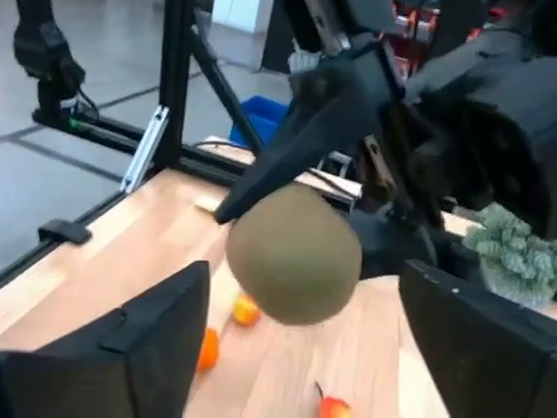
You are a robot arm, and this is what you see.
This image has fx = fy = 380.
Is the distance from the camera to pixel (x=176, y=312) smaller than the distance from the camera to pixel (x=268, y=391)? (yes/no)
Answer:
yes
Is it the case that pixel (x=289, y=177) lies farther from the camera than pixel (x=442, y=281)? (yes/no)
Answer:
yes
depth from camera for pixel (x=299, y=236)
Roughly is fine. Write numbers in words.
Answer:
thirteen centimetres
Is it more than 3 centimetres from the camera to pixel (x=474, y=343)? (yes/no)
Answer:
yes
